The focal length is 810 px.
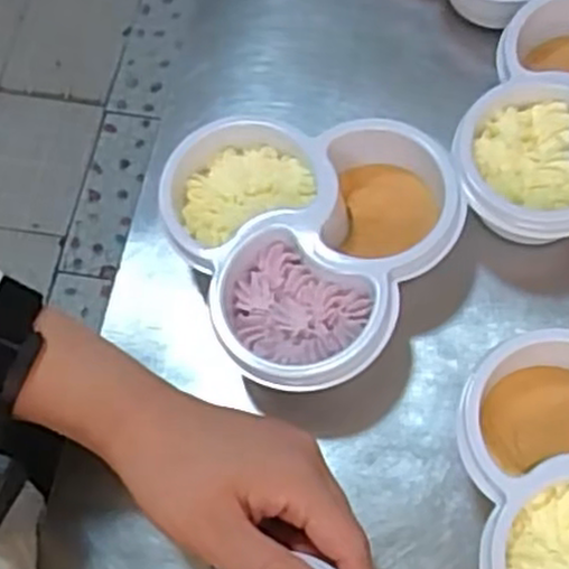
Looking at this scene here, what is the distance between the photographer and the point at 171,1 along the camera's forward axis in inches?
58.40

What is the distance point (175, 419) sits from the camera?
13.28 inches

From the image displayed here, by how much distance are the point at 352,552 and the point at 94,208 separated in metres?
1.11

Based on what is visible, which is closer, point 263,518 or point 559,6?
point 263,518

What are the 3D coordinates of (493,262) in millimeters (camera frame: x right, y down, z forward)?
(111, -12, 424)

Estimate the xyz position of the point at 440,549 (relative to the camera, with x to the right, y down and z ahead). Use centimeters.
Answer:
(7.2, 12.2, 35.9)

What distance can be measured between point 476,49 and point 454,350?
183mm

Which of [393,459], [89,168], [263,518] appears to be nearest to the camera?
[263,518]

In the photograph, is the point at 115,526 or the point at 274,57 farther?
the point at 274,57

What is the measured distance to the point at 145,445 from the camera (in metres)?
0.33

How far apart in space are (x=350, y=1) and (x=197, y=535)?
0.32 metres

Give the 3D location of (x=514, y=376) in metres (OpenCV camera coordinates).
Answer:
(0.107, 0.043, 0.366)

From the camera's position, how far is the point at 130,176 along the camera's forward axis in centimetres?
136.7

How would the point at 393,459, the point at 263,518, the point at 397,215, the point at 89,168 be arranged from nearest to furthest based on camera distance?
the point at 263,518 < the point at 393,459 < the point at 397,215 < the point at 89,168

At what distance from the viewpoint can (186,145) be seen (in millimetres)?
409

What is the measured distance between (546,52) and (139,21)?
115.3 cm

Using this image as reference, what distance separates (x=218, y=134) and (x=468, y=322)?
0.15 m

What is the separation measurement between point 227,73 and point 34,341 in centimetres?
21.7

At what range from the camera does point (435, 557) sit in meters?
0.36

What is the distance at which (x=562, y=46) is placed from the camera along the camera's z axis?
43.6cm

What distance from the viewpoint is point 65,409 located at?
0.34 metres

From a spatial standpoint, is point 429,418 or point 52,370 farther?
point 429,418

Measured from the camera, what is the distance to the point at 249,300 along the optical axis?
390 mm
